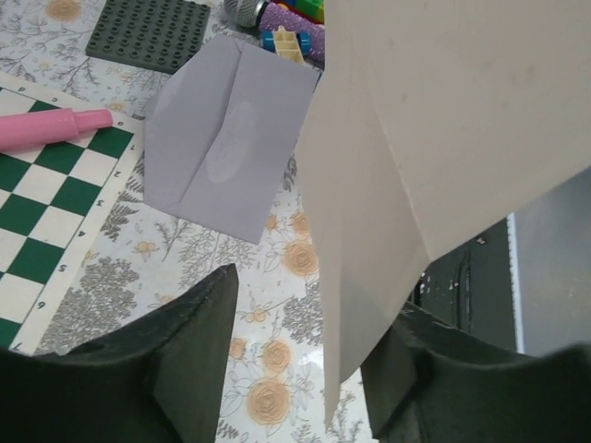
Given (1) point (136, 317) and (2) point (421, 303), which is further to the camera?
(2) point (421, 303)

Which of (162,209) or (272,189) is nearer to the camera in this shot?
(162,209)

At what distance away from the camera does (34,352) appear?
13.25 inches

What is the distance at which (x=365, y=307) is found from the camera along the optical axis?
0.114 meters

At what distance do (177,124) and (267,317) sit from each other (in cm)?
23.1

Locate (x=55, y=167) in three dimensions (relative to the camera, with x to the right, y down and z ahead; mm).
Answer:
(-248, -56, 408)

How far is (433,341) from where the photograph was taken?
78mm

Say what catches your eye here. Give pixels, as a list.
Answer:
- sheet [475, 120]

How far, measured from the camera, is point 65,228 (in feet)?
1.264

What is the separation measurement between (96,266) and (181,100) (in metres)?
0.199

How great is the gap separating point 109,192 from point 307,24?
1.095ft

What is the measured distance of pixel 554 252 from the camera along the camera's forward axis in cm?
51.5

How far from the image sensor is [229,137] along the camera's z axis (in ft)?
1.442

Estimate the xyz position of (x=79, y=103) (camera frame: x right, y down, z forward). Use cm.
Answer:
(-24.3, -13.2, 44.5)

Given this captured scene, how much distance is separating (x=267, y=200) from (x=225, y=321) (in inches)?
12.59

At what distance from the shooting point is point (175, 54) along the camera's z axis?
499mm

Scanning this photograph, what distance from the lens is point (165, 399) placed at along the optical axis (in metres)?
0.071
